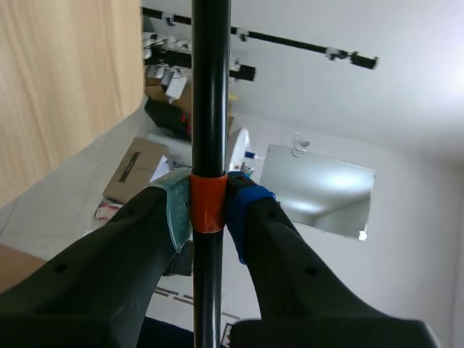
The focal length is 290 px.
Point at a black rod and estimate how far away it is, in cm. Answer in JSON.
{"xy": [209, 108], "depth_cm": 9.9}
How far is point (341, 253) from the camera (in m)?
2.237
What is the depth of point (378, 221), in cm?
224.7
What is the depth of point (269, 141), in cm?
247.4
